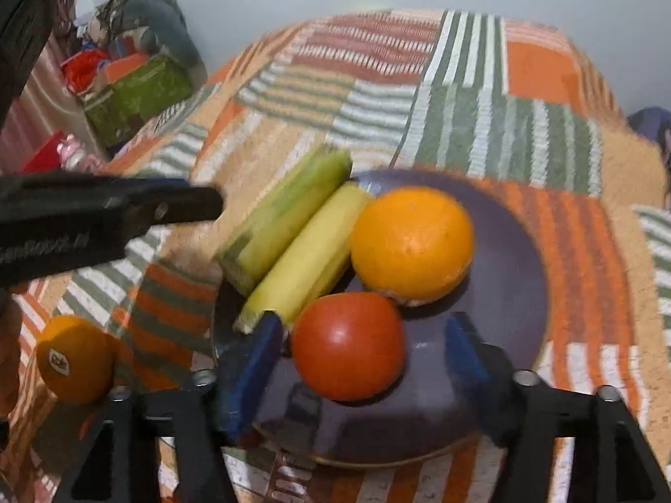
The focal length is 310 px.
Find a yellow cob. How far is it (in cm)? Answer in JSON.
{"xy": [302, 272], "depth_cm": 15.5}
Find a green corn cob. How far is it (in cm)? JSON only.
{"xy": [283, 217], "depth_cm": 17.1}
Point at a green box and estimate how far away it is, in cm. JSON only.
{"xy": [139, 99], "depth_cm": 96.8}
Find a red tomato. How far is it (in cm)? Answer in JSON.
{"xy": [348, 344], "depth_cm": 11.3}
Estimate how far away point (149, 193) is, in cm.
9.2
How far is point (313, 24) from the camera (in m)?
0.389
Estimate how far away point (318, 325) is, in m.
0.118
